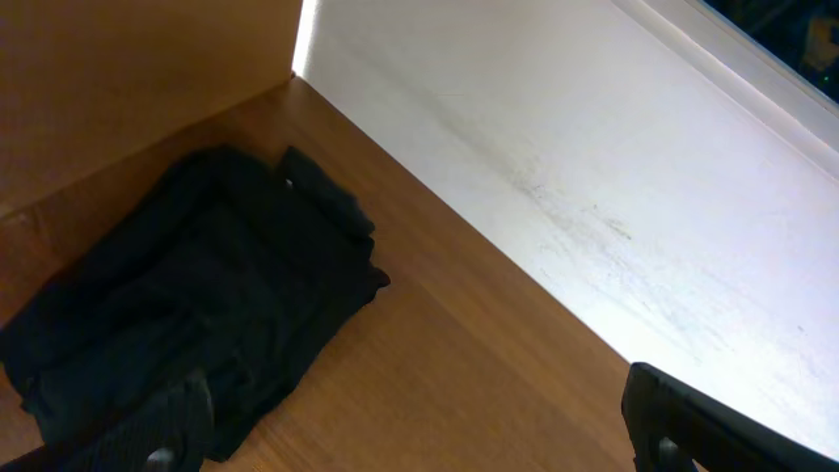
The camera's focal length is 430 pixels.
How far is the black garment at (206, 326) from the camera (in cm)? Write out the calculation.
Physical span: about 23.3 cm
Endpoints: (109, 234), (282, 398)
Apparent span = sqrt((282 - 109)^2 + (398 - 234)^2) = 238 px
Depth = focal length * physical span / apparent span = 430 * 23.3 / 238 = 42.1 cm
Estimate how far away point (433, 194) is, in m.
0.688
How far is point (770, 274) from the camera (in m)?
0.466
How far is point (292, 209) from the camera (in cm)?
49.1
